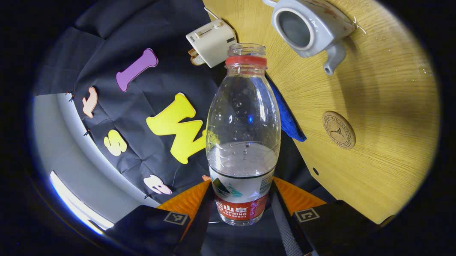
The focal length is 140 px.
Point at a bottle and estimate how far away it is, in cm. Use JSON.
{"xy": [244, 121], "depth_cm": 9.0}
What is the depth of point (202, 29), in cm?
32.3
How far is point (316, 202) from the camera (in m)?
0.078
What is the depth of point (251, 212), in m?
0.110
